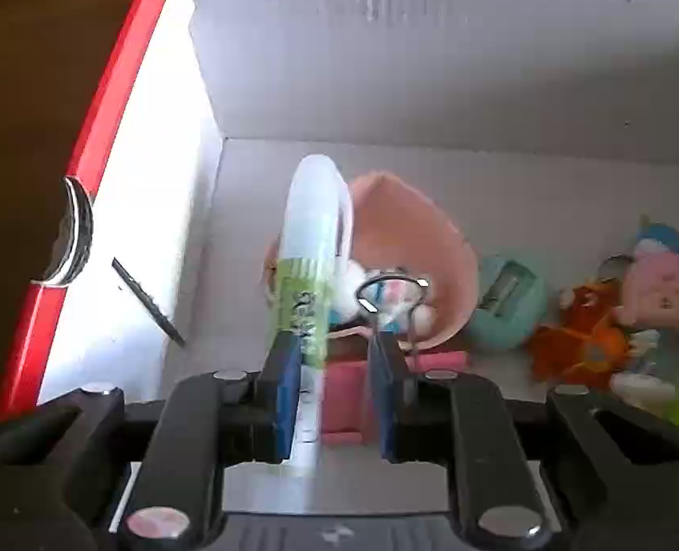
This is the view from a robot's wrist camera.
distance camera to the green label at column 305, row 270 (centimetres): 17
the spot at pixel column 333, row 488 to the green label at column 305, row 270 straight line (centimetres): 8
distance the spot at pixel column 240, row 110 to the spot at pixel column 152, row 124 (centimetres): 8
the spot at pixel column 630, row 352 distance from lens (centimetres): 20
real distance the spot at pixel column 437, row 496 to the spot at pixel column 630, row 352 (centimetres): 9
